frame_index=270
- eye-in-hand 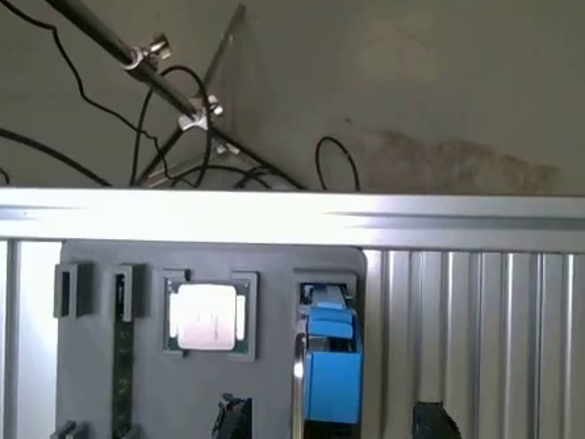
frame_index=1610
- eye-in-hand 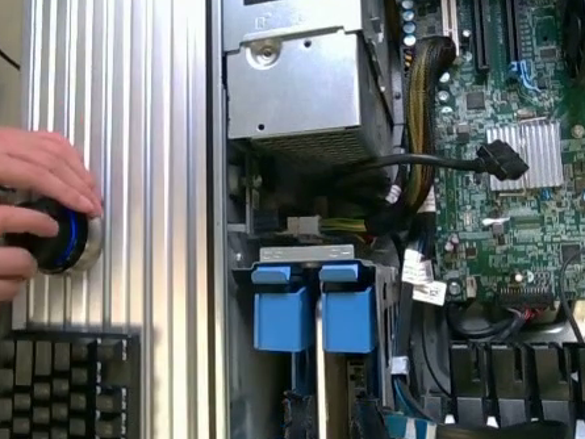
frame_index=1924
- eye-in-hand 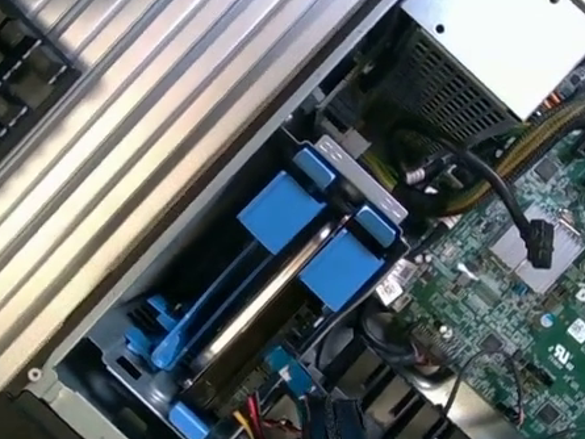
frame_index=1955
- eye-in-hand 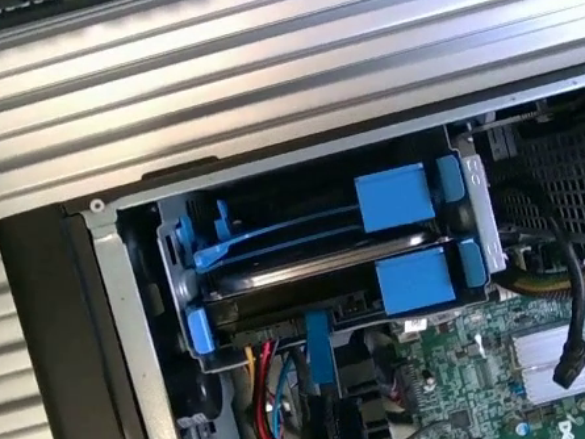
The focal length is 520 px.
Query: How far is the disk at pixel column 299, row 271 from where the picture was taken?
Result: Roughly 8.0 inches.
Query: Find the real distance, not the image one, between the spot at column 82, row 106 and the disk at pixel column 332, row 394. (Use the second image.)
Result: Roughly 14.6 inches.
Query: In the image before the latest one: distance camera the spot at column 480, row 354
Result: Roughly 12.5 inches.
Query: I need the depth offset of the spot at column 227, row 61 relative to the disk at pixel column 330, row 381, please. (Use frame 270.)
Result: Roughly 39.8 inches.
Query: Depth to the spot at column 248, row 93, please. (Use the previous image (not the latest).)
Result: Roughly 14.2 inches.
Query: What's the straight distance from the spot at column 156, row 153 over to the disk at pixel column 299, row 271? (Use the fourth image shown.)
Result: Roughly 7.6 inches.
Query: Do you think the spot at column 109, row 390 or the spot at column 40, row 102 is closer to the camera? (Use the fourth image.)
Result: The spot at column 109, row 390.
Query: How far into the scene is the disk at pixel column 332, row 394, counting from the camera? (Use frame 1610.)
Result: Roughly 9.2 inches.
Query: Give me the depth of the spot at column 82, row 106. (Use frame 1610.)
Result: Roughly 18.8 inches.
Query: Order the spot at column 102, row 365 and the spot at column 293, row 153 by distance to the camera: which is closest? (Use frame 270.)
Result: The spot at column 102, row 365.
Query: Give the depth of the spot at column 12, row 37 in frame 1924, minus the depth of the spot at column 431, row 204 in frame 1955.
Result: 5.1 inches.
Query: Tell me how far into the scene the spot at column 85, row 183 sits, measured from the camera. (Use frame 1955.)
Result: Roughly 14.1 inches.
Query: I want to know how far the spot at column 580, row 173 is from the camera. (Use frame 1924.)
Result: Roughly 13.3 inches.
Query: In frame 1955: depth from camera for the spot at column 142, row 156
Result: Roughly 14.0 inches.
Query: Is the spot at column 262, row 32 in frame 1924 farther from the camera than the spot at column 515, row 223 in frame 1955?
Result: Yes.
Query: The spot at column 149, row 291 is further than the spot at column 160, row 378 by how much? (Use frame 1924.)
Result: Roughly 1.4 inches.
